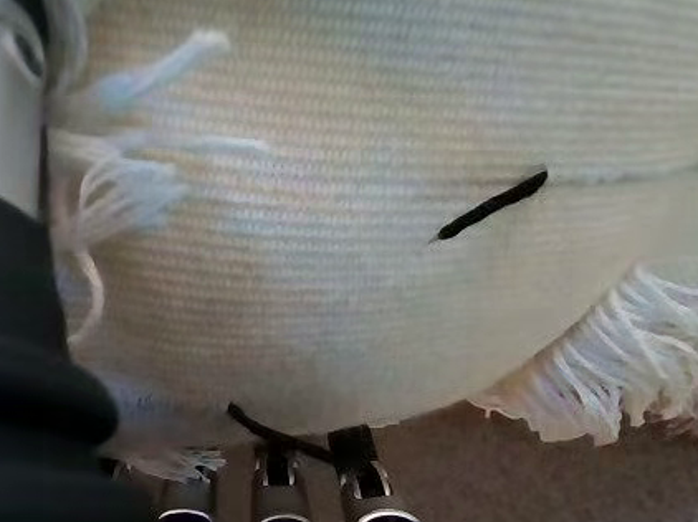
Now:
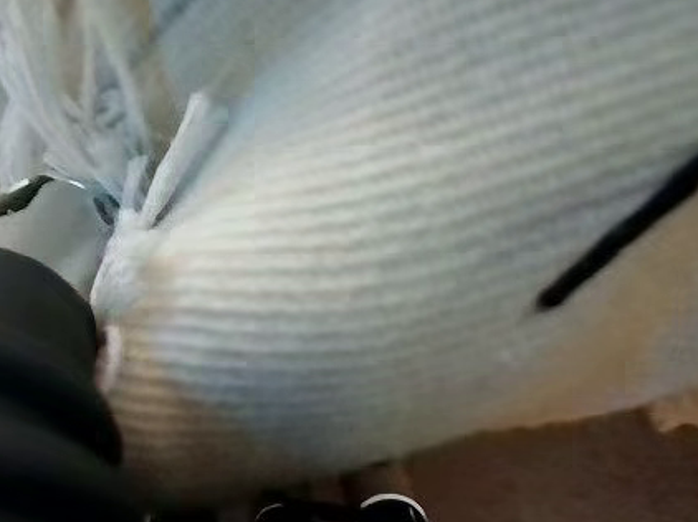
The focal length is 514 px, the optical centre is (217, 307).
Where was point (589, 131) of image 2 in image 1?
moved
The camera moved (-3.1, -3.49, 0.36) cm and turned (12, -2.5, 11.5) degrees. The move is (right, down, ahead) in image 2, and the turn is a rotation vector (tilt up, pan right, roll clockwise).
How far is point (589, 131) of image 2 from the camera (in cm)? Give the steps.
In image 1: it moved, so can't triangulate
Depth ≈ 5.8 cm
